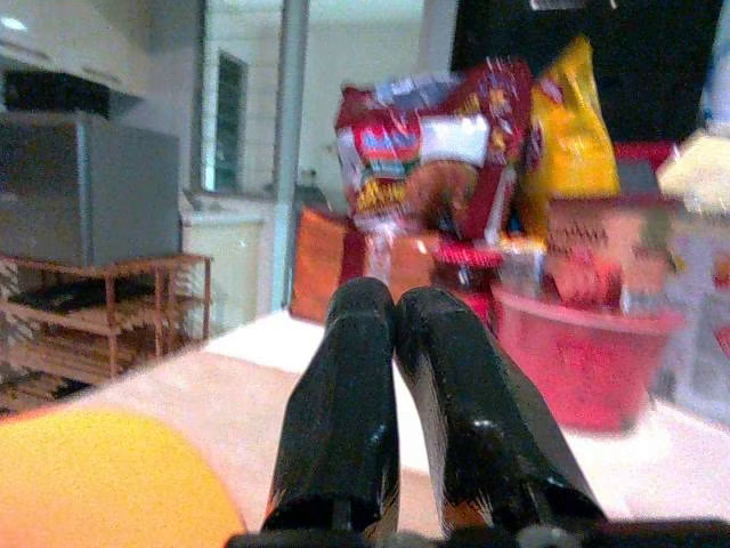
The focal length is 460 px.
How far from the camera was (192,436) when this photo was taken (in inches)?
10.58

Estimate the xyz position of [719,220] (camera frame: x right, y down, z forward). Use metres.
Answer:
(0.259, -0.035, 0.329)

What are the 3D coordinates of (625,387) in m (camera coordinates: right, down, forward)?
(0.176, 0.079, 0.303)

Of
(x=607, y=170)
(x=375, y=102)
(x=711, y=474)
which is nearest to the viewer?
(x=711, y=474)

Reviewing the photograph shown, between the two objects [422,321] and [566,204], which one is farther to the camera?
[566,204]

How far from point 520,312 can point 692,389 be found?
16.6cm

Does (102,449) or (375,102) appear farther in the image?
(375,102)

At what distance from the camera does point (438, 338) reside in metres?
0.074

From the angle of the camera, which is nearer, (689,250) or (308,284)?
(689,250)

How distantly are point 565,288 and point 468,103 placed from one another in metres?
0.208

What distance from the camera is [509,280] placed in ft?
1.318

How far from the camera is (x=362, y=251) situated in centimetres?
47.3

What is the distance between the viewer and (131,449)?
0.752ft

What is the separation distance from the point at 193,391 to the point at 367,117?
310mm

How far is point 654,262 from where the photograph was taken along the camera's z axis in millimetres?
293

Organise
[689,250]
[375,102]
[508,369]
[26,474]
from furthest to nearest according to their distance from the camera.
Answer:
[375,102]
[689,250]
[26,474]
[508,369]

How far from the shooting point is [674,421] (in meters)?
0.349

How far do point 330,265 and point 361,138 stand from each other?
0.136 m

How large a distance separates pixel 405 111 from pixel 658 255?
26.9 cm

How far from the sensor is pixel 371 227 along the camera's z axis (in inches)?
18.61

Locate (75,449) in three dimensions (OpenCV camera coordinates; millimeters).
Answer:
(-139, 88, 221)

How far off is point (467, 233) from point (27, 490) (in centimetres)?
36.9

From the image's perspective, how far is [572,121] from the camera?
404mm
